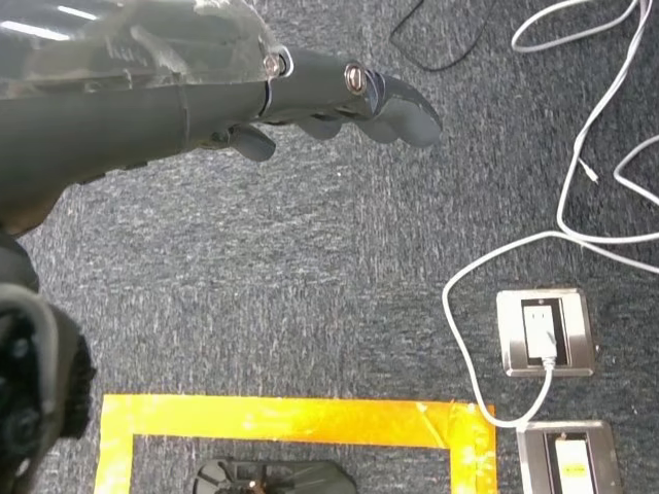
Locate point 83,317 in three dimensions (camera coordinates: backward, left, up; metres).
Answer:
(-0.825, 0.457, -0.131)

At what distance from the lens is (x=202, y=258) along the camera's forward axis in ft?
2.601

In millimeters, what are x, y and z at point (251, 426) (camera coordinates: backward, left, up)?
(-716, 125, -289)

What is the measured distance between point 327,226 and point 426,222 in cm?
16.4

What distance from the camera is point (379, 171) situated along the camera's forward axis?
0.755 meters

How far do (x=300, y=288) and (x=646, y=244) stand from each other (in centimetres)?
53.1

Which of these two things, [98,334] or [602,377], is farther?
[98,334]

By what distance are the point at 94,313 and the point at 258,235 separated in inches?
13.64

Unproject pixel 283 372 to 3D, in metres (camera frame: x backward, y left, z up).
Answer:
(-0.720, 0.074, -0.202)

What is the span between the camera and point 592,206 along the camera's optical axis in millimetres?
675

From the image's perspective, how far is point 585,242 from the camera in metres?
0.666

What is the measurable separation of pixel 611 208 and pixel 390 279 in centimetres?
35.2

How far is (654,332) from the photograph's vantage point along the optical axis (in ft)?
2.041

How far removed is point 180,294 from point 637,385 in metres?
0.724

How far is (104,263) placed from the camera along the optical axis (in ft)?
2.745

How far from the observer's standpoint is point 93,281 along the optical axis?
2.739ft

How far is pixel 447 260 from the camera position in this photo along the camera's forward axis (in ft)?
2.299

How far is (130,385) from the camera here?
0.777 metres

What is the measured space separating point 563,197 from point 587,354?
0.238 m
